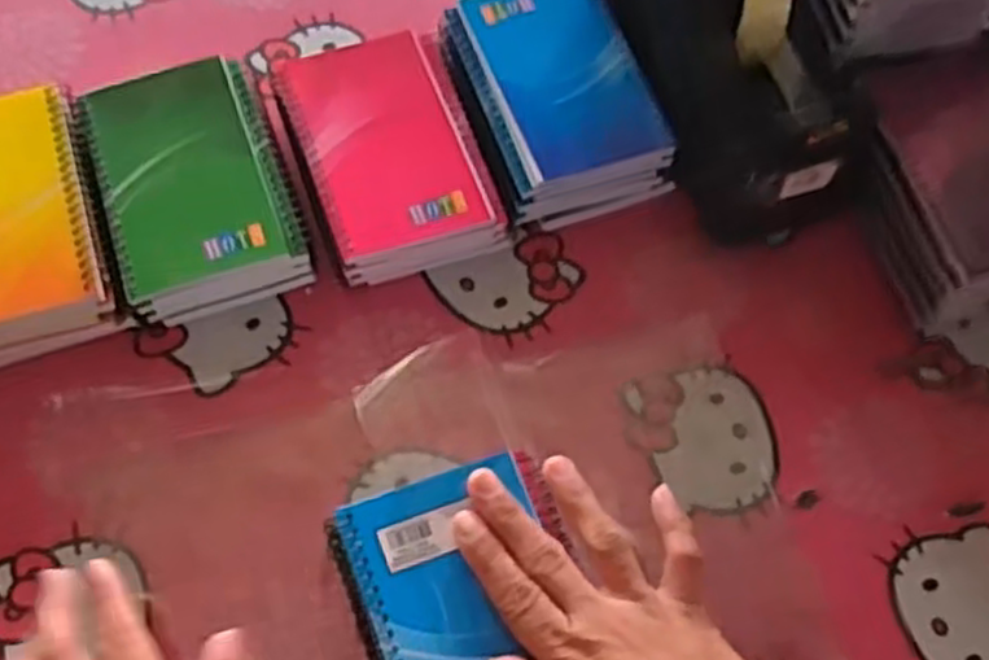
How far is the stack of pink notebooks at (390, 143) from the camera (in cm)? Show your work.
Edge pixels: (351, 46), (433, 268)
Actual size ~ 13.0 cm
Apparent size = sqrt((433 - 351)**2 + (268 - 46)**2) = 237 px
Focal length ~ 980 px
Distance = focal length * actual size / apparent size = 980 * 13.0 / 237 = 53.8 cm
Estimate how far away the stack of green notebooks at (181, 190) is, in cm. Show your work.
Edge pixels: (160, 70), (227, 308)
Actual size ~ 13.2 cm
Apparent size = sqrt((227 - 160)**2 + (308 - 70)**2) = 247 px
Distance = focal length * actual size / apparent size = 980 * 13.2 / 247 = 52.4 cm
